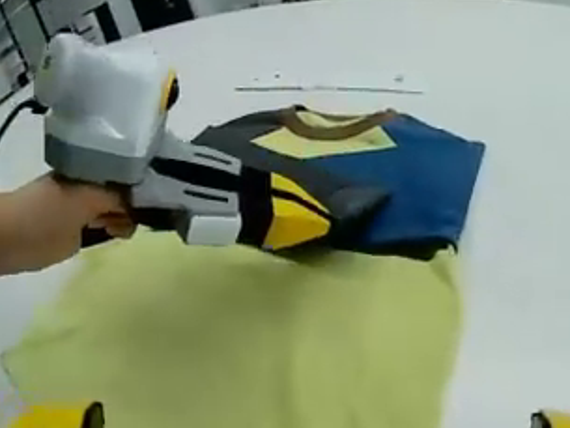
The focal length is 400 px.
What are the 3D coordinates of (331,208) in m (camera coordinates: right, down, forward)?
(0.037, -0.004, 0.311)

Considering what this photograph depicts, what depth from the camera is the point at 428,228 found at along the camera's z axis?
0.907 feet

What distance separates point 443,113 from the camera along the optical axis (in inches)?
16.24

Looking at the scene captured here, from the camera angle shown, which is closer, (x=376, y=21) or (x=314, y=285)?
(x=314, y=285)

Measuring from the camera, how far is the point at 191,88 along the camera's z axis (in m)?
0.672

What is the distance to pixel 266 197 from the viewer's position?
24.3 cm

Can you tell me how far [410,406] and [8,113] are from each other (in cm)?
161.2

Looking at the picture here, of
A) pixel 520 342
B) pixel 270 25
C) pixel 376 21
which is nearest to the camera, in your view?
pixel 520 342

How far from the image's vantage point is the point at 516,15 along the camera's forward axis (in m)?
0.654

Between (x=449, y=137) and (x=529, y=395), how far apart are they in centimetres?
26.4

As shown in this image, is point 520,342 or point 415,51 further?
point 415,51

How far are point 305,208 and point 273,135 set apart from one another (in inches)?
8.18

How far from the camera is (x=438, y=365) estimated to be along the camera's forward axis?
0.207 m

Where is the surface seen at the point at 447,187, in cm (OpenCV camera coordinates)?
(13.5, -2.3, 30.8)

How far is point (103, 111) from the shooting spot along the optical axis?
177mm

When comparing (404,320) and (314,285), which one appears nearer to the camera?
(404,320)

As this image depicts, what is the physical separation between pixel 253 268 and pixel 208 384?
0.100 meters

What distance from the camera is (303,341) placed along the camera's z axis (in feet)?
0.804

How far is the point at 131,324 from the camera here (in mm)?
291

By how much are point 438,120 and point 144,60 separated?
1.078 ft

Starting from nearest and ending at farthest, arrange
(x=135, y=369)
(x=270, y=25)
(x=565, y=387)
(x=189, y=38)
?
1. (x=565, y=387)
2. (x=135, y=369)
3. (x=270, y=25)
4. (x=189, y=38)

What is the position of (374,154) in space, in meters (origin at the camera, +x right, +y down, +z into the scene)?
(0.086, -0.058, 0.371)

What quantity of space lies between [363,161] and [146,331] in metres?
0.245
